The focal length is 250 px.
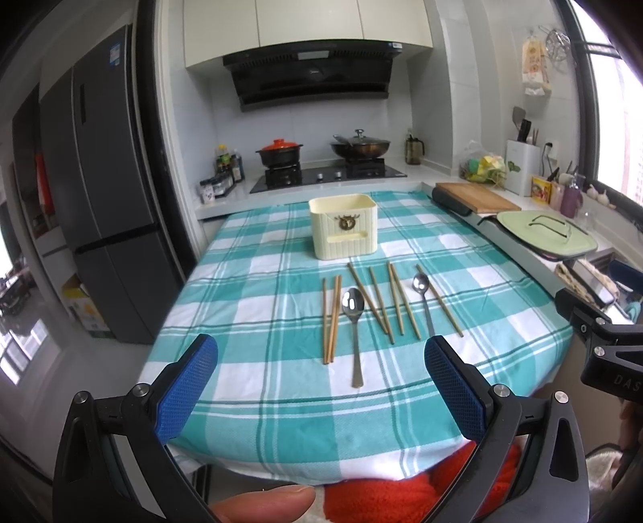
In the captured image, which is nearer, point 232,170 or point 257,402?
point 257,402

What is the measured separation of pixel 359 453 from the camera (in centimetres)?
22.9

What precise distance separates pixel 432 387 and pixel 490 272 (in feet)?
1.161

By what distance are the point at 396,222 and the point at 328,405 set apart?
627 mm

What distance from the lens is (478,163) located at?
878 millimetres

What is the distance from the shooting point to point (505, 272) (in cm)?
47.8

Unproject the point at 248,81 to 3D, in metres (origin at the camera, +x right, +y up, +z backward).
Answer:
(-0.377, 0.985, -1.013)

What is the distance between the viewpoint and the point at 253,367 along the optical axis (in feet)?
1.171

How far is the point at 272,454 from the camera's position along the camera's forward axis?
23.5cm

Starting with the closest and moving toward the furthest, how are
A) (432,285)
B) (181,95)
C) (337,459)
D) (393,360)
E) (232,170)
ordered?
1. (337,459)
2. (393,360)
3. (432,285)
4. (181,95)
5. (232,170)

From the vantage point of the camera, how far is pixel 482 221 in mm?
609

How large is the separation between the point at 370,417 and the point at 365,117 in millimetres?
1560

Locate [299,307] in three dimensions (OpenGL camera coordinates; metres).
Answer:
(-0.038, -0.079, -0.477)

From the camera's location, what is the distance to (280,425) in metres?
0.270

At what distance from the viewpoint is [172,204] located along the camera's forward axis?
2.928 ft

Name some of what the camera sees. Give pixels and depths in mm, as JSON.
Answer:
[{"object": "cream box", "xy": [344, 225], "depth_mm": 570}, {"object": "table", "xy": [281, 423], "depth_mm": 272}]

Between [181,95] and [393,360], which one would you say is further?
[181,95]

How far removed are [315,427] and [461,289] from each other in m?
0.390
